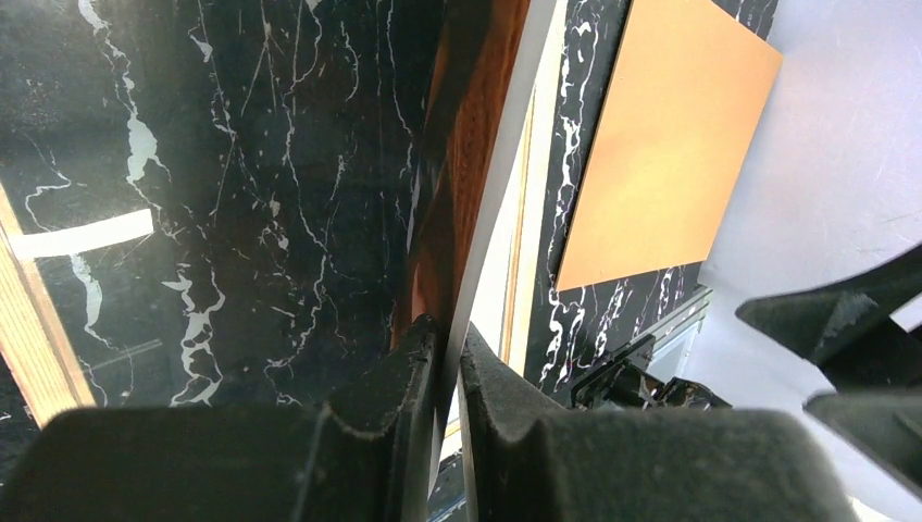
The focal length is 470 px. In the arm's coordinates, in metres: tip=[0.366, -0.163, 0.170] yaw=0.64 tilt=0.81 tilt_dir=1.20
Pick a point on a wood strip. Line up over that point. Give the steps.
Wood strip: pixel (39, 358)
Spot straight below the gripper: (258, 198)
Gap right in the picture ≈ -0.109 m
Gap up in the picture ≈ -0.044 m
Picture right, in the arm's axes = (cos(yaw), sin(yaw)) = (cos(0.64), sin(0.64)) = (0.802, 0.597)
Picture up, in the arm's axes = (-sin(yaw), cos(yaw)) = (-0.597, 0.802)
Move = gap right × picture right + gap up × picture up = -0.109 × (0.802, 0.597) + (-0.044) × (-0.597, 0.802) = (-0.061, -0.100) m
New position = tip + move = (0.366, -0.163) + (-0.061, -0.100) = (0.305, -0.263) m
Length of the move = √((-0.061)² + (-0.100)²) = 0.117 m
Already lined up (within 0.02 m)? 0.117 ≥ 0.02, so no
